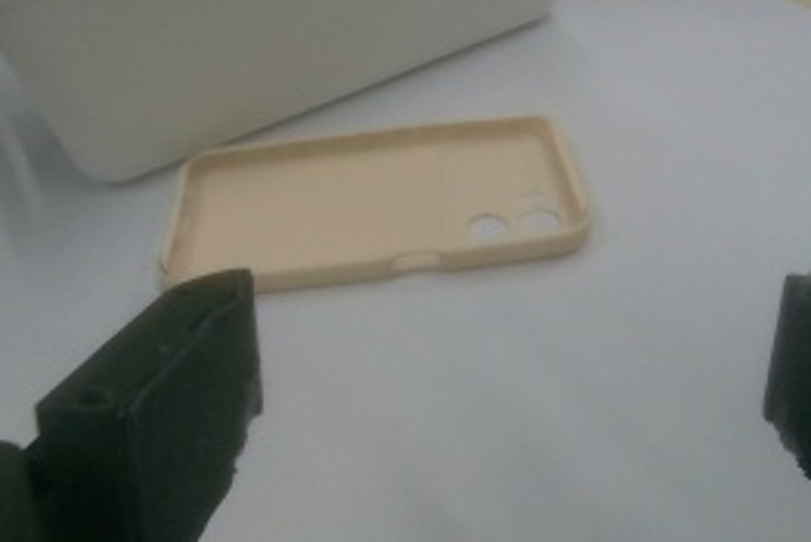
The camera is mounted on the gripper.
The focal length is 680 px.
Question: Along its longest axis, how long is the beige case seen at (357, 205)?
Answer: 7 in.

Question: What distance separates the white bin seen at (190, 10) from the camera?
Answer: 10 in.

Question: Could you work out the distance between the white bin seen at (190, 10) and the beige case seen at (357, 205)?
Answer: 4 in.

